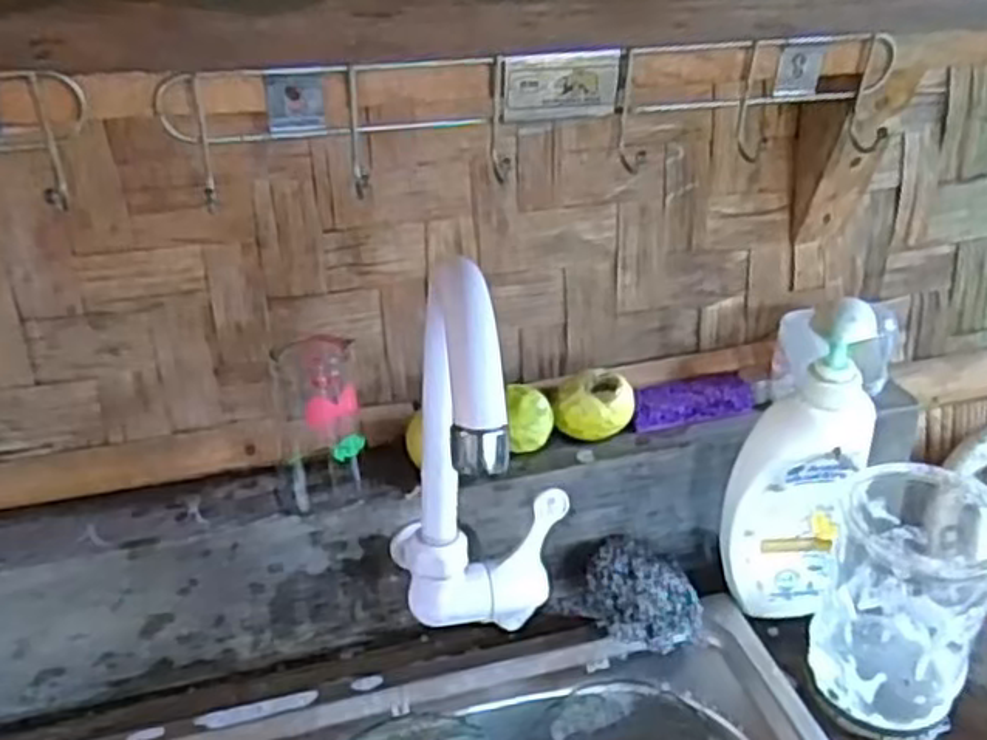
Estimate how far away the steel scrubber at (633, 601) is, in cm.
69.3
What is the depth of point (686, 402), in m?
0.716
